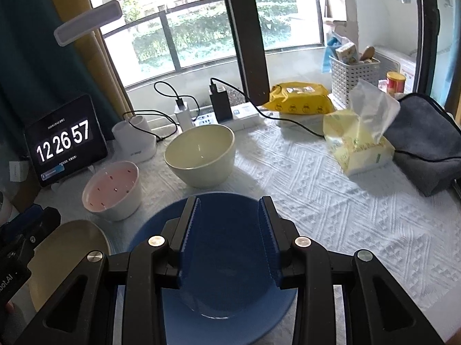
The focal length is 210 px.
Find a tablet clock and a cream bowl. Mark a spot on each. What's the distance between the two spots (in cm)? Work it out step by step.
Tablet clock: at (64, 142), depth ≈ 42.3 cm
Cream bowl: at (201, 155), depth ≈ 39.3 cm
Difference in the image plane ≈ 37.4 cm
Depth difference = 42.3 - 39.3 = 3.0 cm
Total distance = √(difference in the image plane² + depth difference²) = √(37.4² + 3.0²) = 37.5 cm
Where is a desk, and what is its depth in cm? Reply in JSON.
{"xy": [352, 213], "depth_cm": 24.3}
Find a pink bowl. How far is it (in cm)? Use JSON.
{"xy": [112, 189], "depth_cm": 36.0}
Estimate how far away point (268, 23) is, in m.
1.796
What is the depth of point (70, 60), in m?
0.355
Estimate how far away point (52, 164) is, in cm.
41.1
